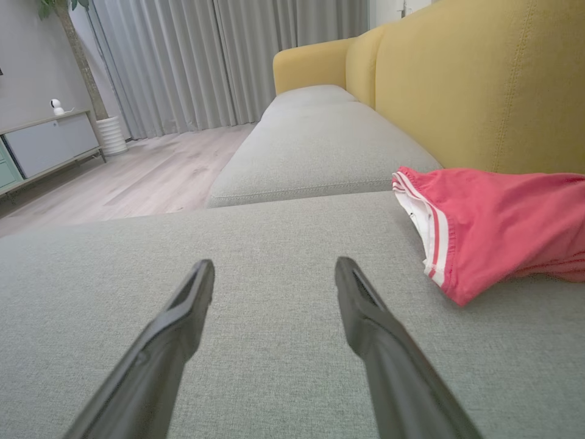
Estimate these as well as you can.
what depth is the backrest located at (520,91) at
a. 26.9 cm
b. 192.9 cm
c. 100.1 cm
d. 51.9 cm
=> d. 51.9 cm
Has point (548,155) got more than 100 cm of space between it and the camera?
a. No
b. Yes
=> a. No
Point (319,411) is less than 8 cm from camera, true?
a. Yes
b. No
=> b. No
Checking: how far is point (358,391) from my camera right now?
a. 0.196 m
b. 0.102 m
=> a. 0.196 m
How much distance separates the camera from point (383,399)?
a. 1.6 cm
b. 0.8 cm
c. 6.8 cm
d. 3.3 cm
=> c. 6.8 cm
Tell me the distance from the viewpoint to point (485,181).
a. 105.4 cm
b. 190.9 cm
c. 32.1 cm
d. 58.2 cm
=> c. 32.1 cm
